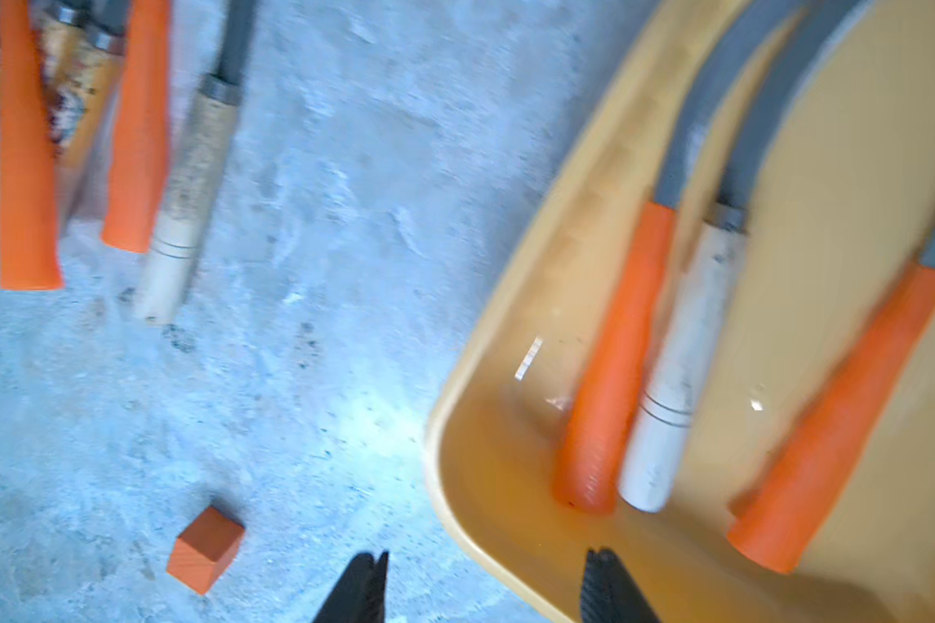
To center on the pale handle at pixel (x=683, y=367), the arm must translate right.
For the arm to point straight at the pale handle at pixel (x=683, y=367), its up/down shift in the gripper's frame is 5.5 centimetres down.
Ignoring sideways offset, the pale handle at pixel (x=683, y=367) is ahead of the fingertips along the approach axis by 13.4 centimetres.
